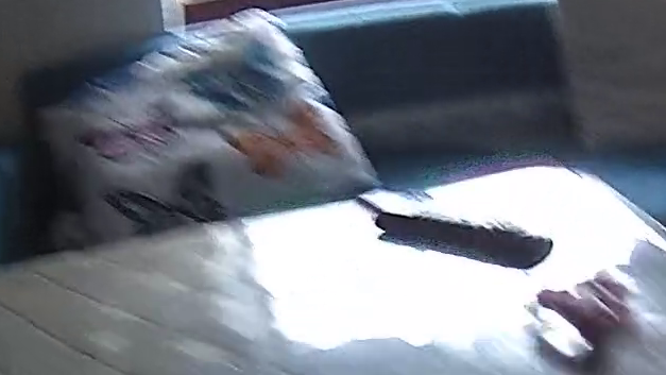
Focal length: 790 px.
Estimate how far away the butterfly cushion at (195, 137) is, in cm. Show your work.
Physical size ≈ 63.6 cm
Edges: (62, 182), (326, 94)
Size in the image = sqrt((326 - 62)^2 + (182 - 94)^2) = 278 px
Distance = focal length * physical size / size in the image = 790 * 63.6 / 278 = 180.7 cm
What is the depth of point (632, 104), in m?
1.889
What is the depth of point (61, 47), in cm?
195.3
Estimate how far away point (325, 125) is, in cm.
175.5
